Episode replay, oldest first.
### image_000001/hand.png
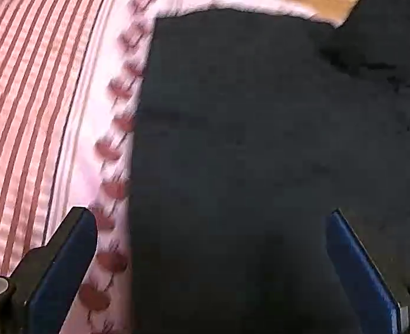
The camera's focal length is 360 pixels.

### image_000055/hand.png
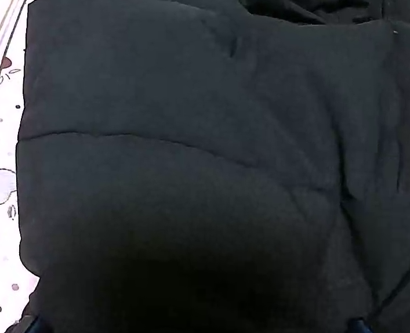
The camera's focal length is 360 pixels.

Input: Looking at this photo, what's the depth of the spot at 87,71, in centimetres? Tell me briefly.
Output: About 13.1 cm from the camera.
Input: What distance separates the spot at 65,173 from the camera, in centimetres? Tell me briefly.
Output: Roughly 11.8 cm.
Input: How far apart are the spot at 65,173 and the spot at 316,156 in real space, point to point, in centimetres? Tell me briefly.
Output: Around 8.9 cm, point to point.
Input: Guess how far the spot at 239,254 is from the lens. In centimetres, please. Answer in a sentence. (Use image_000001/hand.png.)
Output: I'd say 20.6 cm.
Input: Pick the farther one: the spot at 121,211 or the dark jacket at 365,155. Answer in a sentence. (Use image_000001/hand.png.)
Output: The dark jacket at 365,155 is more distant.
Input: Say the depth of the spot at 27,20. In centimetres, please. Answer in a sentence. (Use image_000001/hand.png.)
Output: The depth is 24.6 cm.
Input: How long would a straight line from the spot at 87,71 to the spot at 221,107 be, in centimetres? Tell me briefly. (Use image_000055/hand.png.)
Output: Straight line: 5.3 cm.
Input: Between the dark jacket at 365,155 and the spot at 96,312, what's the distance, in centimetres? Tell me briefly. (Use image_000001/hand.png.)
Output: Roughly 21.7 cm.
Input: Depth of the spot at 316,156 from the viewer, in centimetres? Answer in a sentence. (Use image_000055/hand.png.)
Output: It's 12.6 cm away.
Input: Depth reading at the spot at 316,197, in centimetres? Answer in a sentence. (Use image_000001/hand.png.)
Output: The camera is 23.2 cm from the spot at 316,197.
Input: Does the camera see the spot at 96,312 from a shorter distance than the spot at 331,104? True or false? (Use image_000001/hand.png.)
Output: True
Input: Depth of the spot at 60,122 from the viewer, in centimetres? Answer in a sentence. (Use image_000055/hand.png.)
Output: It's roughly 12.6 cm from the lens.
